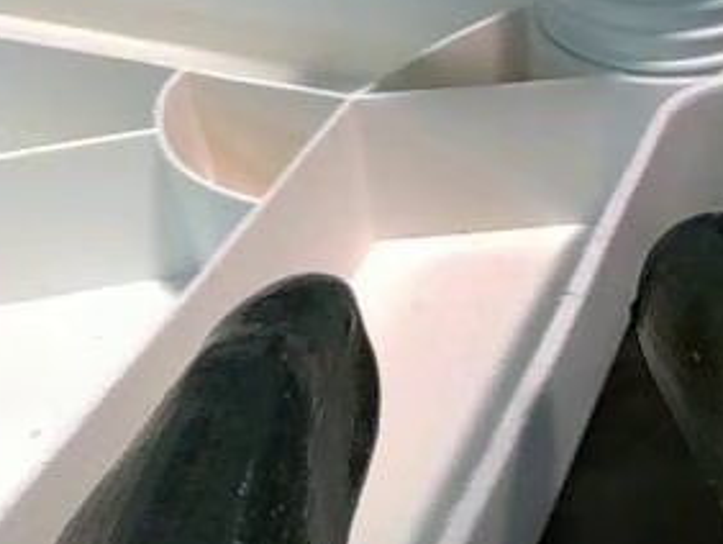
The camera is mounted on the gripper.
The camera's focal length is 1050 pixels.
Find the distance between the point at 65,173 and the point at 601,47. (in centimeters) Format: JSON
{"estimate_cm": 9.6}
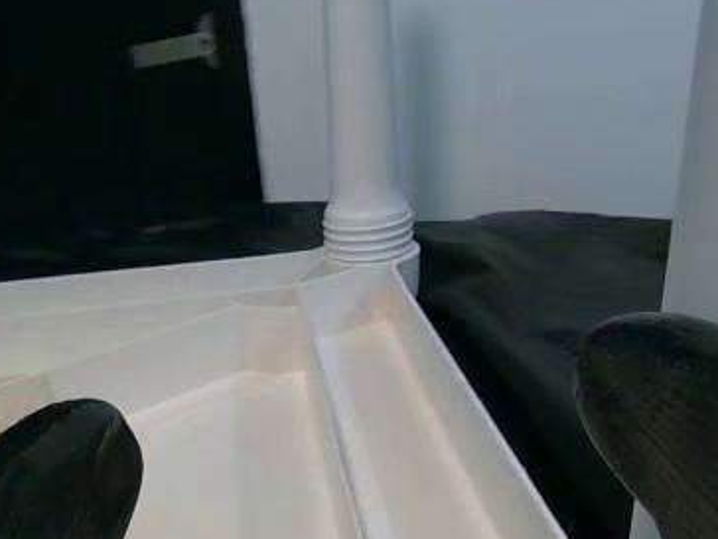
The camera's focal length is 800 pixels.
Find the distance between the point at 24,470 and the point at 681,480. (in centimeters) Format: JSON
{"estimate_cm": 6.6}
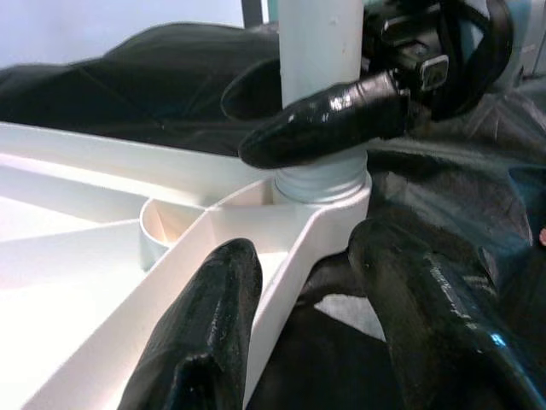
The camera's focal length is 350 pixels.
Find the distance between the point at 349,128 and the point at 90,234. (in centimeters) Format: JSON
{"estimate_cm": 14.5}
